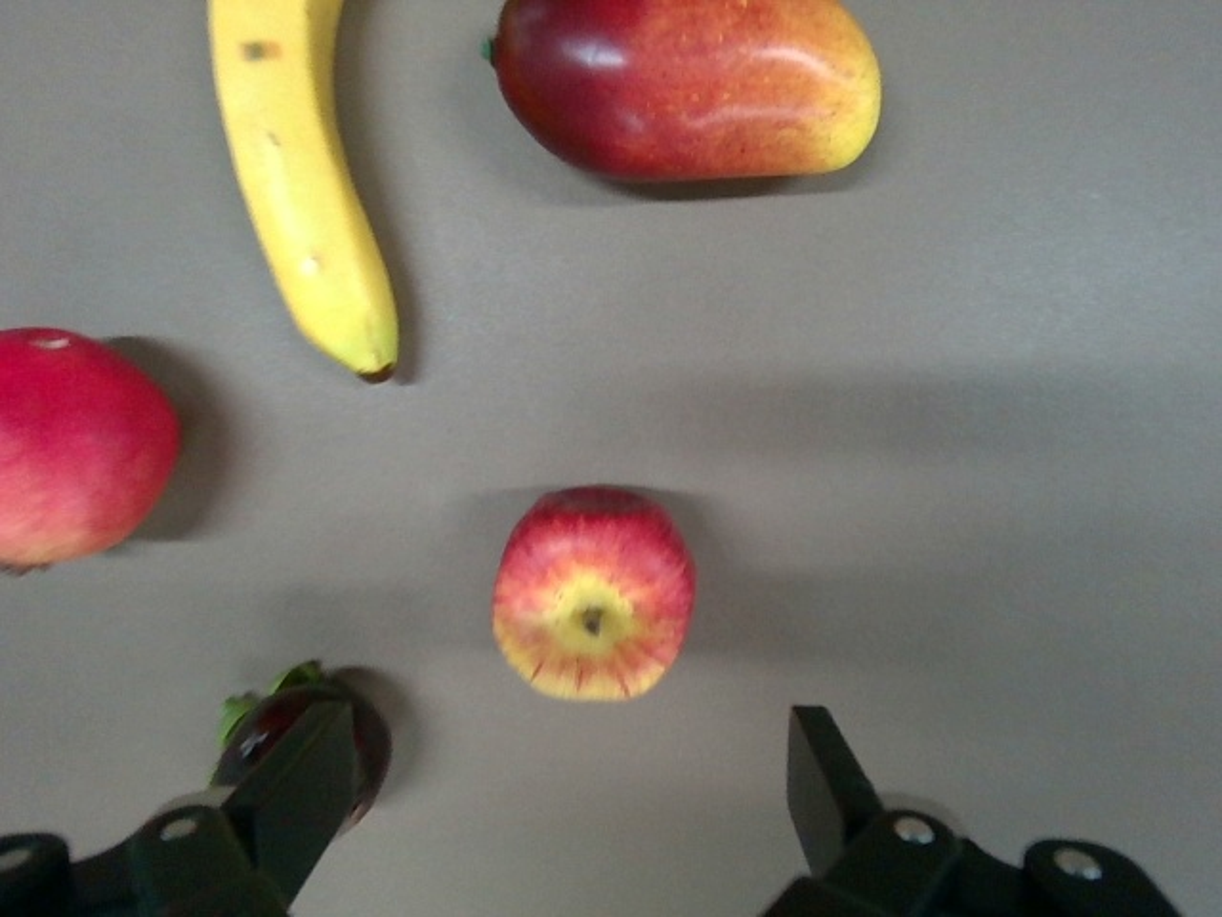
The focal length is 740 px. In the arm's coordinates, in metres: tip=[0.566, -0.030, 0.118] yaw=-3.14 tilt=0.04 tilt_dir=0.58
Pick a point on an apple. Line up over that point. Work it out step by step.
Apple: pixel (596, 577)
Spot straight below the gripper: (591, 643)
Gap right in the image ≈ 0.002 m
Gap up in the image ≈ 0.021 m
Image right, in the arm's axes = (cos(yaw), sin(yaw)) = (cos(-3.14), sin(-3.14)) = (-1.000, -0.002)
Image up, in the arm's axes = (-sin(yaw), cos(yaw)) = (0.002, -1.000)
Move = gap right × image right + gap up × image up = 0.002 × (-1.000, -0.002) + 0.021 × (0.002, -1.000) = (-0.002, -0.021) m
New position = tip + move = (0.566, -0.030) + (-0.002, -0.021) = (0.564, -0.051) m
Length of the move = √((-0.002)² + (-0.021)²) = 0.021 m
Already lined up (within 0.02 m)? 0.021 ≥ 0.02, so no
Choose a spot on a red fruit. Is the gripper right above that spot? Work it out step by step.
Red fruit: pixel (86, 421)
Spot straight below the gripper: (591, 643)
Gap right in the image ≈ -0.161 m
Gap up in the image ≈ 0.070 m
Image right, in the arm's axes = (cos(yaw), sin(yaw)) = (cos(-3.14), sin(-3.14)) = (-1.000, -0.002)
Image up, in the arm's axes = (-sin(yaw), cos(yaw)) = (0.002, -1.000)
Move = gap right × image right + gap up × image up = -0.161 × (-1.000, -0.002) + 0.070 × (0.002, -1.000) = (0.161, -0.070) m
New position = tip + move = (0.566, -0.030) + (0.161, -0.070) = (0.727, -0.100) m
Length of the move = √(0.161² + (-0.070)²) = 0.176 m
Lined up (within 0.02 m)? 0.176 ≥ 0.02, so no
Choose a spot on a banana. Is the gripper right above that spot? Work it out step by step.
Banana: pixel (273, 46)
Spot straight below the gripper: (591, 643)
Gap right in the image ≈ -0.099 m
Gap up in the image ≈ 0.187 m
Image right, in the arm's axes = (cos(yaw), sin(yaw)) = (cos(-3.14), sin(-3.14)) = (-1.000, -0.002)
Image up, in the arm's axes = (-sin(yaw), cos(yaw)) = (0.002, -1.000)
Move = gap right × image right + gap up × image up = -0.099 × (-1.000, -0.002) + 0.187 × (0.002, -1.000) = (0.099, -0.187) m
New position = tip + move = (0.566, -0.030) + (0.099, -0.187) = (0.665, -0.217) m
Length of the move = √(0.099² + (-0.187)²) = 0.212 m
Lined up (within 0.02 m)? 0.212 ≥ 0.02, so no
